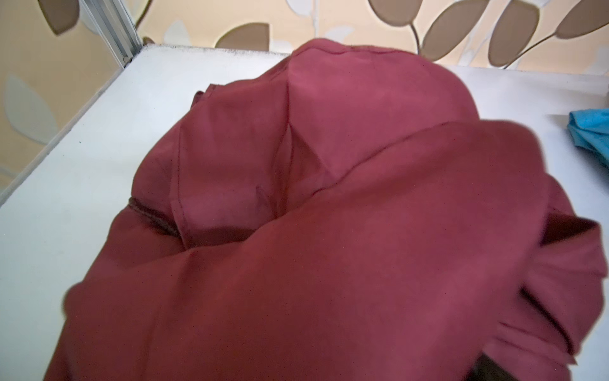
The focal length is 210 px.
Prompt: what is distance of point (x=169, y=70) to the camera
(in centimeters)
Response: 31.0

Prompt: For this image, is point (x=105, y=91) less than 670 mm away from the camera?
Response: yes

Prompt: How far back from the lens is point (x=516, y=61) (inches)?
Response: 15.0

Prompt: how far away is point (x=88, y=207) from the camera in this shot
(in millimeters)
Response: 183

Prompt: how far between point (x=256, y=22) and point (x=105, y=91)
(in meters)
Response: 0.235

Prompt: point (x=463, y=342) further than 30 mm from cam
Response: yes

